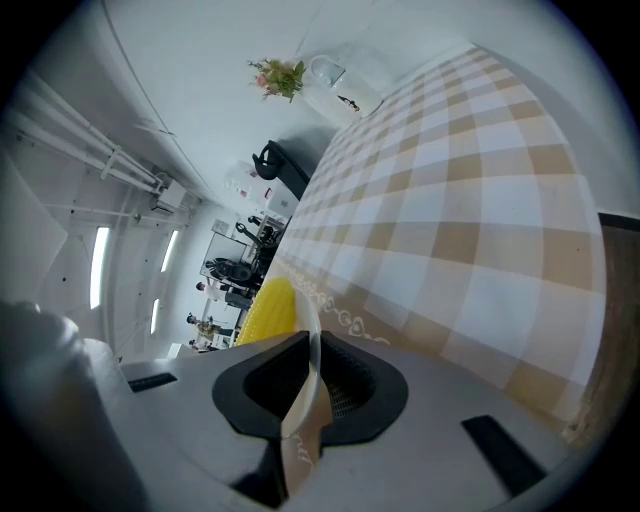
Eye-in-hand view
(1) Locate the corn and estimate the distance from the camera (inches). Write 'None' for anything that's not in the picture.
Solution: (266, 308), 5.0 inches
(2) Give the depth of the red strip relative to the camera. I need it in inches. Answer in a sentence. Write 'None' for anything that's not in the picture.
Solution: None
